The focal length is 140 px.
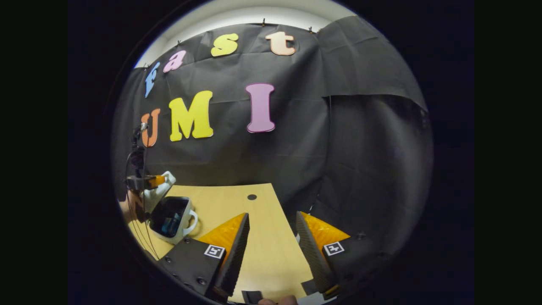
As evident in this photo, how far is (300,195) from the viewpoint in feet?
3.352

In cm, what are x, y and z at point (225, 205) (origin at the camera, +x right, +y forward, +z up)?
(-24.2, 69.9, -24.8)

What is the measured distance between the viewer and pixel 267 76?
0.657m

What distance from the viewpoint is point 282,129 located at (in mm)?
805

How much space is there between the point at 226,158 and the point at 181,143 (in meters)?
0.321

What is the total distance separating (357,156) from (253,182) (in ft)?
2.192

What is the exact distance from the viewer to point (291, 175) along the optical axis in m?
0.939

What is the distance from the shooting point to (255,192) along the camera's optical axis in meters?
0.838

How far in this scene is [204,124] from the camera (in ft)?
2.374

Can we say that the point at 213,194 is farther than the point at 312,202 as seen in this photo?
No

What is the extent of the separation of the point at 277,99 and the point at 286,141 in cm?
29.3

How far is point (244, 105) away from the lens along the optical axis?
0.720 m

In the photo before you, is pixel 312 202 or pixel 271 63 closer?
pixel 271 63

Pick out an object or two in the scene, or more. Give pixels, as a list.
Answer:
- counter (271, 254)

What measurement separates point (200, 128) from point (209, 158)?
0.215 meters

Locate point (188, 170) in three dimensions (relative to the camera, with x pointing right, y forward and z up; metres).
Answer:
(-0.535, 0.796, -0.035)

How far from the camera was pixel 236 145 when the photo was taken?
31.25 inches
